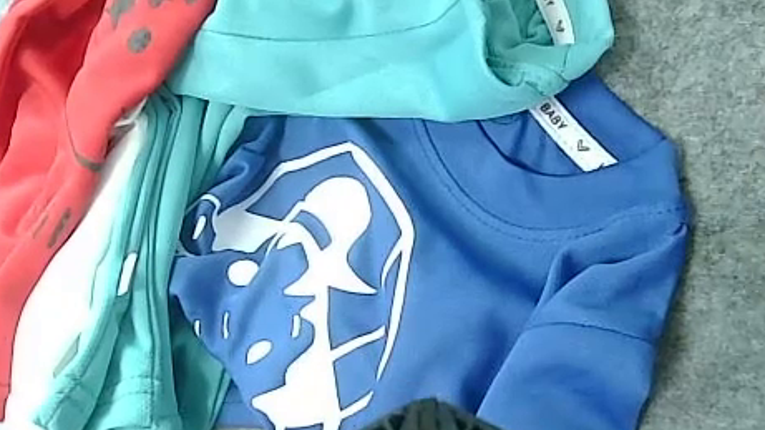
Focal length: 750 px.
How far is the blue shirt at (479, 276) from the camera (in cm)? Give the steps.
Physical size ≈ 18.4 cm
Edges: (182, 241), (670, 300)
Size in pixels = √((670 - 182)² + (300 - 241)²) = 492 px
Distance = focal length × physical size / size in pixels = 750 × 18.4 / 492 = 28.0 cm
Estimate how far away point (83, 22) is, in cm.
32.7
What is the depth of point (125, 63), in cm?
27.9
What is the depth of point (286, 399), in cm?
26.3
